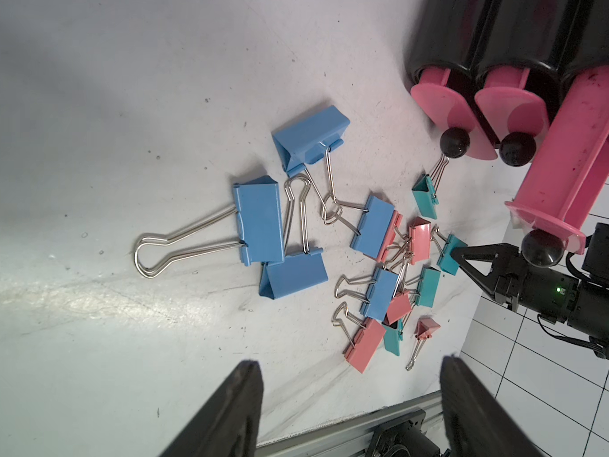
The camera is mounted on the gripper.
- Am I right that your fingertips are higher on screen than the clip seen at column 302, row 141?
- no
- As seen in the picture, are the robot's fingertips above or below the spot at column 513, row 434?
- above
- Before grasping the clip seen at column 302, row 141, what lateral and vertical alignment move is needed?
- left by 2.4cm, up by 3.3cm
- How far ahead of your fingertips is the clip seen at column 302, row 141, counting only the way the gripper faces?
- 12.7cm
